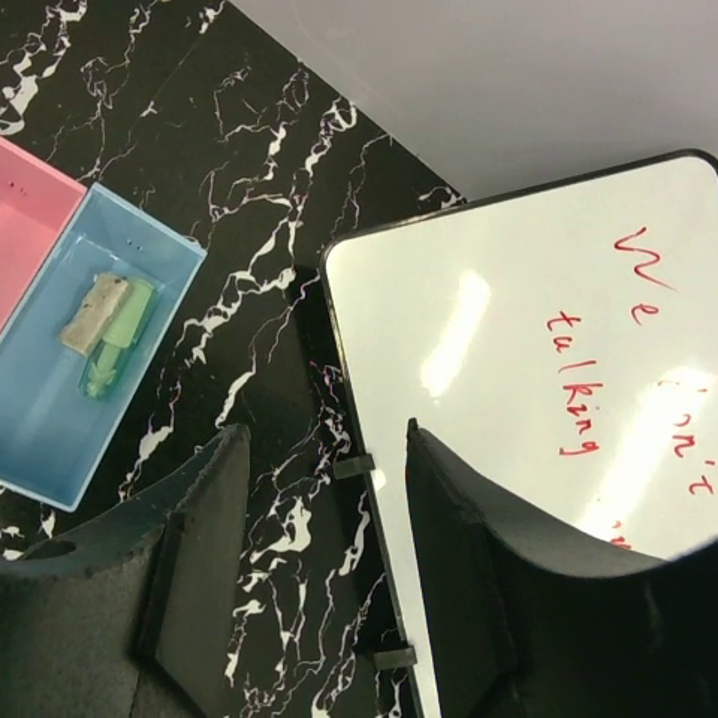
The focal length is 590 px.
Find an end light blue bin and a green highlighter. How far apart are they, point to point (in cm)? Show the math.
End light blue bin: pixel (23, 430), depth ≈ 35.8 cm
Green highlighter: pixel (106, 362), depth ≈ 37.7 cm
Gap across the image ≈ 6.1 cm
Depth gap = 37.7 − 35.8 = 1.9 cm
Straight-line distance = √(gap across the image² + depth gap²) = √(6.1² + 1.9²) = 6.4 cm
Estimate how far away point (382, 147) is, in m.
0.533
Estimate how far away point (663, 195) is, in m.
0.418
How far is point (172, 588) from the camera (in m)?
0.080
